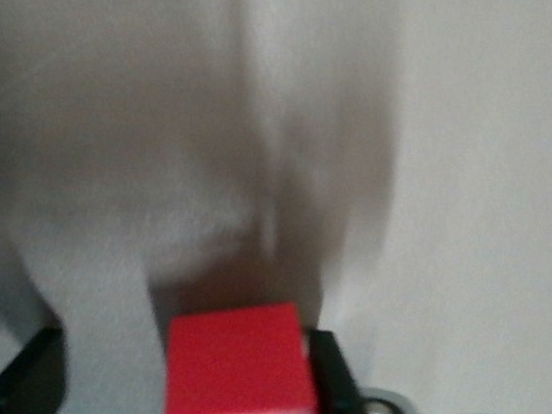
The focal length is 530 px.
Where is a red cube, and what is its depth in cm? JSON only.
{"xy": [239, 388], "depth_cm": 12.2}
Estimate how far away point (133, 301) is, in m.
0.15
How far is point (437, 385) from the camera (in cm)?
17.0
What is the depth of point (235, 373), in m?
0.13
